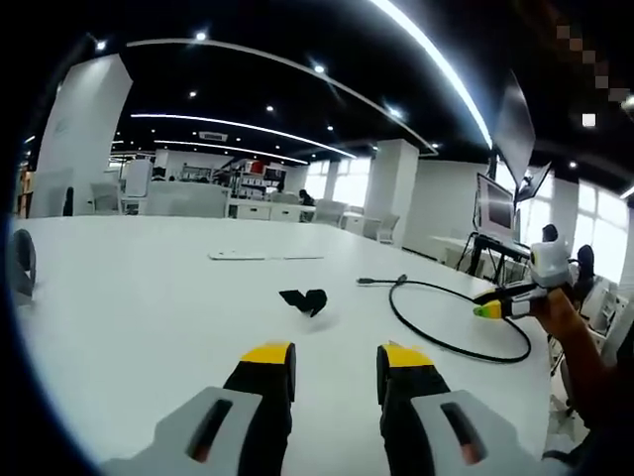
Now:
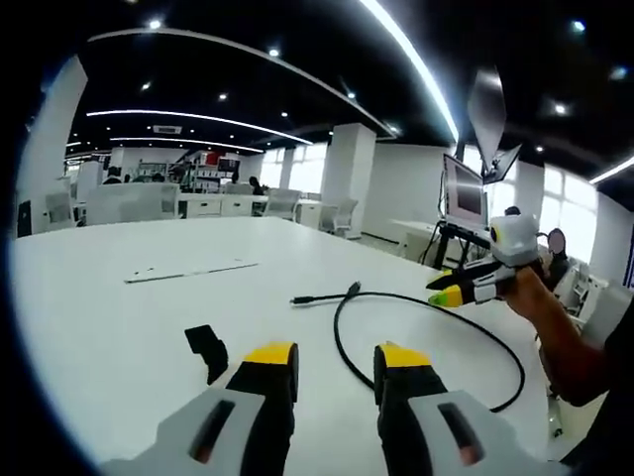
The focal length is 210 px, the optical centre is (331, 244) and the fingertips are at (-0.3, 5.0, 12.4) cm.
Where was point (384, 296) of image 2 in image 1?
[429, 286]
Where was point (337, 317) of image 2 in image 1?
[391, 297]
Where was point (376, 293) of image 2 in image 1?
[422, 282]
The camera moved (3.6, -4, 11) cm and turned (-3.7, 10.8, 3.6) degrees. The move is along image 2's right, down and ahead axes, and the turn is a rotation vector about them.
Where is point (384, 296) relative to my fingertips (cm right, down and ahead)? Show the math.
In image 1: (429, 286)
Lens distortion: small
Without the rotation = (429, 286) rotated by (3.7, -10.8, -3.6) degrees = (385, 265)
Disparity in y = 265 − 296 = -31 px
Pixels from centre = 265 − 244 = 21 px
Depth = (focal length × move down − pixels from centre × move ahead) / disparity = (210 × (-4) − 21 × 11) / (-31) = (-840 − 231) / (-31) = -1071 / (-31) = 34.5 cm
Right of the camera ≈ 9.1 cm
Down from the camera ≈ 8.9 cm
From the fingertips = (right, down, depth) − fingertips = (9.1, 8.9, 34.5) − (-0.3, 5.0, 12.4) = (9.4, 3.9, 22.1) cm
Would the fingertips close on that exact spot? no
